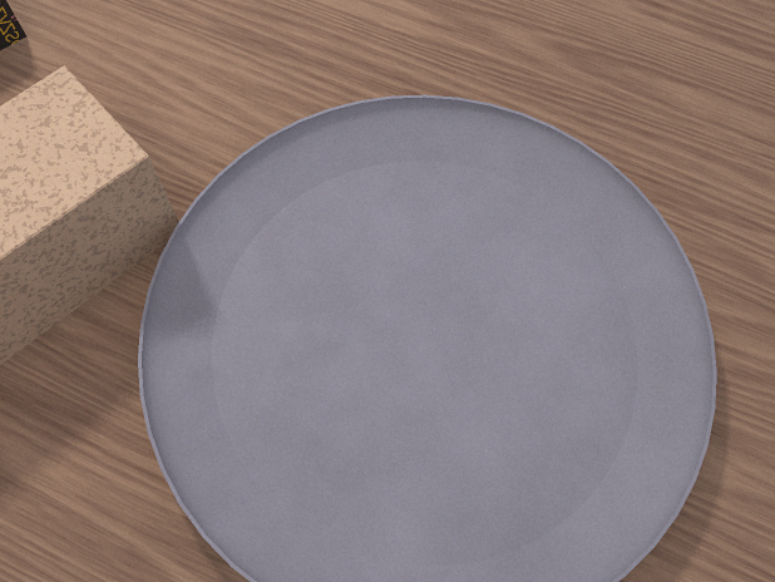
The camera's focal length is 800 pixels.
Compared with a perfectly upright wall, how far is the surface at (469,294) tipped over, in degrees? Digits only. 90
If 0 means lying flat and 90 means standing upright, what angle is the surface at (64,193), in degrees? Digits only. 0
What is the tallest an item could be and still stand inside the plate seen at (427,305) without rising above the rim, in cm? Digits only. 1.6
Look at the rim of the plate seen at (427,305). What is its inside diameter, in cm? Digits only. 26.5
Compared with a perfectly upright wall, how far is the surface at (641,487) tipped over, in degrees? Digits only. 67
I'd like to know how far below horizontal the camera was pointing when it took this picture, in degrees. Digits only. 67
